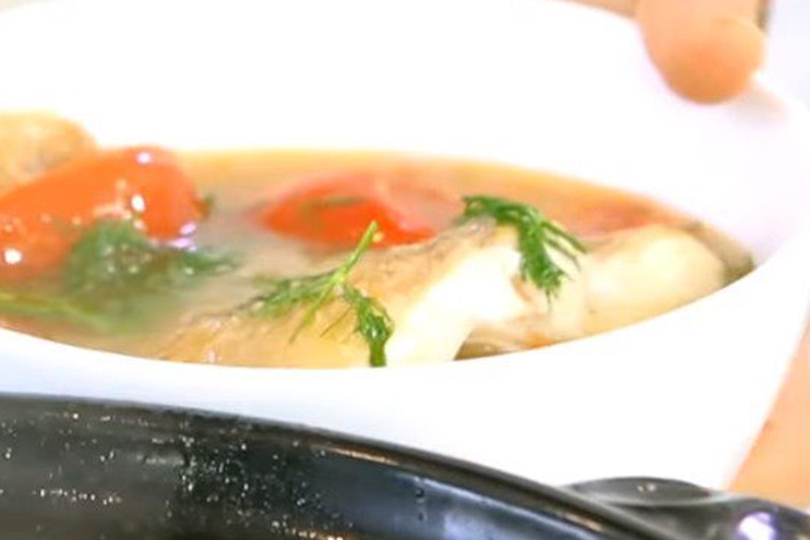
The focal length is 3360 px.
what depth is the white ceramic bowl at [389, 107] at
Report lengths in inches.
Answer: 28 in.
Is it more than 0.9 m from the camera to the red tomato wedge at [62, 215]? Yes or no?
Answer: No.
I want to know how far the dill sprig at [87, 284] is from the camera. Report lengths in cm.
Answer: 62 cm.
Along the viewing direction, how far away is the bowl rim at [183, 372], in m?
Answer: 0.53 m.
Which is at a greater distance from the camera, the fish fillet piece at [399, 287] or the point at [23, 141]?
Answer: The point at [23, 141].
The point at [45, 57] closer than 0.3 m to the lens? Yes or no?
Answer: No.
